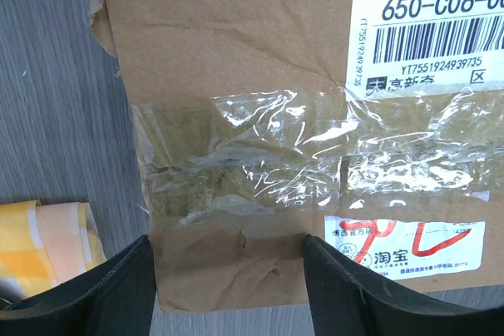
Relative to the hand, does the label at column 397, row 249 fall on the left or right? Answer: right
